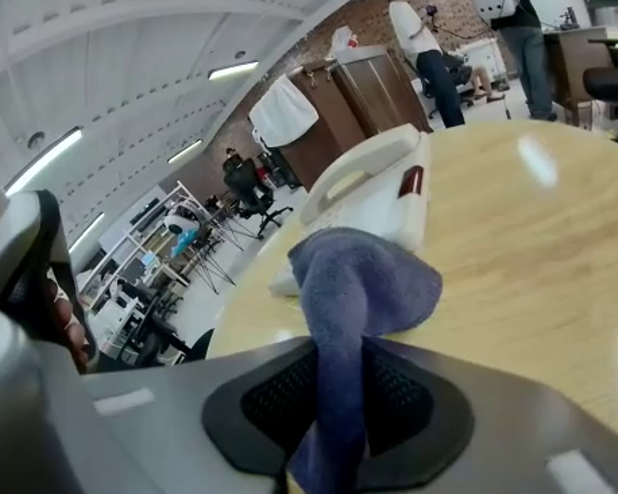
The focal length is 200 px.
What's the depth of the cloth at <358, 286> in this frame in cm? 10.3
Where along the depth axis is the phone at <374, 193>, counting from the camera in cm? 15.9
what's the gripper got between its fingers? a bluish-purple cloth
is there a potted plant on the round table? no, there isn't
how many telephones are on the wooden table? one
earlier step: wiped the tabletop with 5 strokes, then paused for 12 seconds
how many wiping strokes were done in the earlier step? 5 strokes
